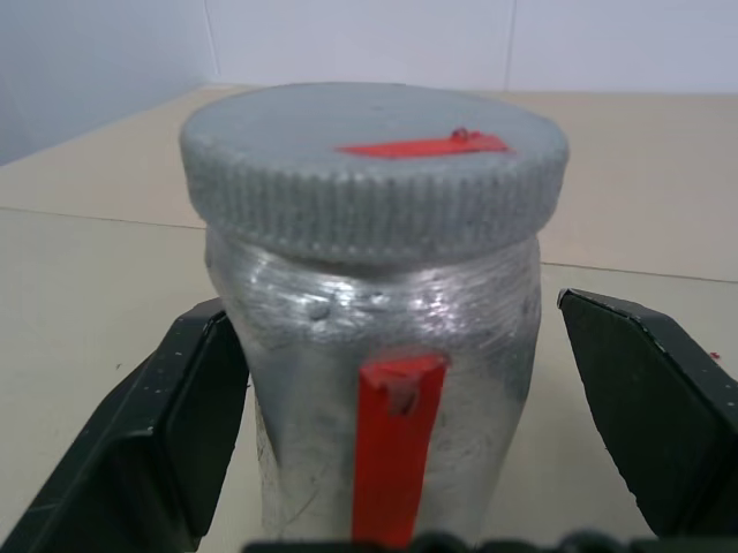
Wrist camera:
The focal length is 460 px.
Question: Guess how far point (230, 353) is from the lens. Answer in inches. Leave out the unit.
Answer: 3.1

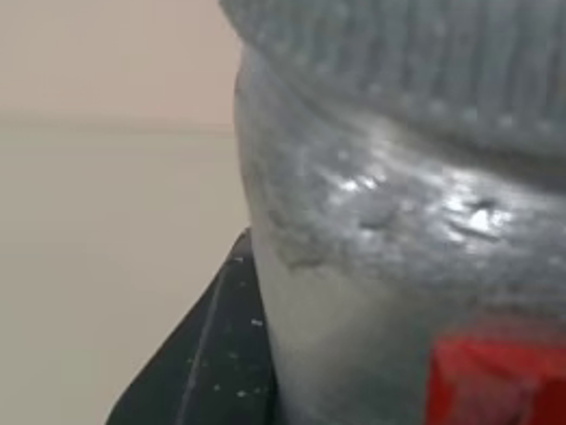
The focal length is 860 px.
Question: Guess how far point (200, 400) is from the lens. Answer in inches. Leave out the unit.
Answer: 2.6

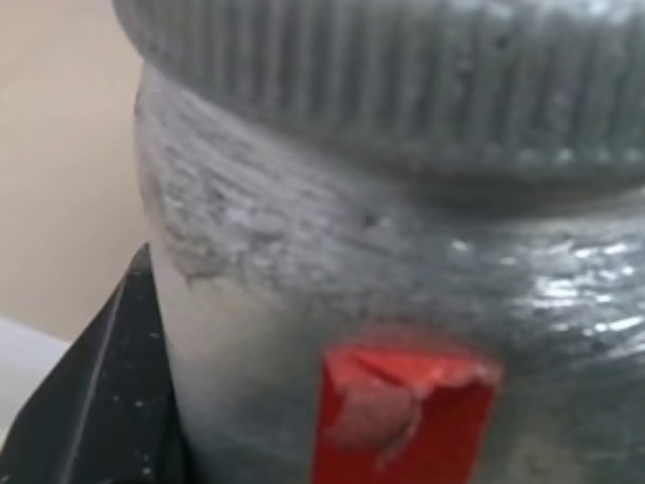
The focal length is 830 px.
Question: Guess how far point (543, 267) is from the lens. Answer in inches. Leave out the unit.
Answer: 2.1

